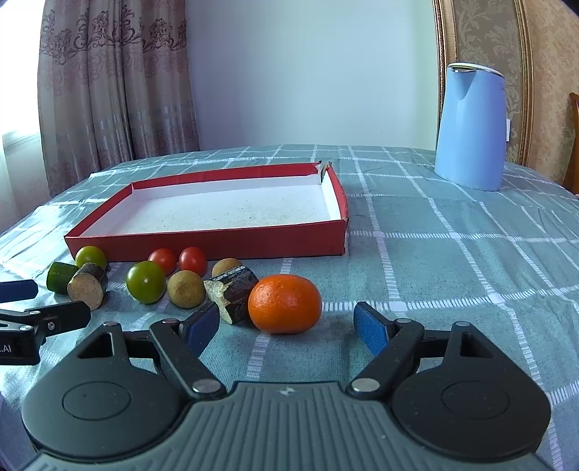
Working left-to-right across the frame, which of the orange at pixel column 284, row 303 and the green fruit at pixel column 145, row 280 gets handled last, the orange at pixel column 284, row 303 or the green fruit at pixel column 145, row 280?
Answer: the orange
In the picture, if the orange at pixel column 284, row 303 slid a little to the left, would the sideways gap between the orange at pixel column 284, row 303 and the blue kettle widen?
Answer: yes
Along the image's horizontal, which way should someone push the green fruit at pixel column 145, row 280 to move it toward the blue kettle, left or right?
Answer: right
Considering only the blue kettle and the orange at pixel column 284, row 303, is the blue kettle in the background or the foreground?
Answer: the background
